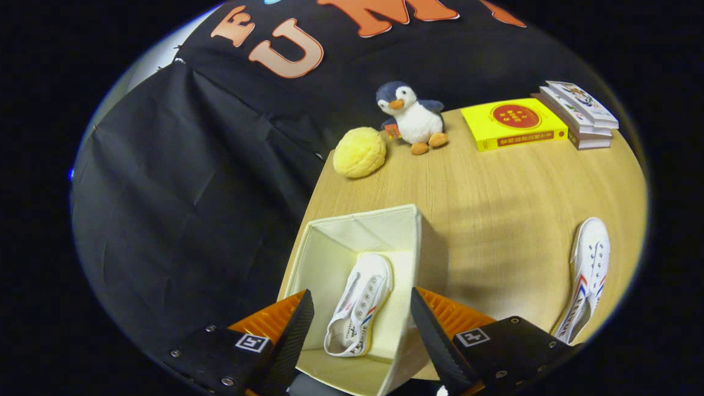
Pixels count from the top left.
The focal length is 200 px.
canvas shoe visible: yep
the spot at pixel column 428, row 275 depth (m): 0.20
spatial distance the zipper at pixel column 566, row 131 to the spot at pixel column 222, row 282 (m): not in this picture
farther from camera (the spot at pixel column 395, row 233 vs the spot at pixel column 305, row 193): spot at pixel column 305, row 193
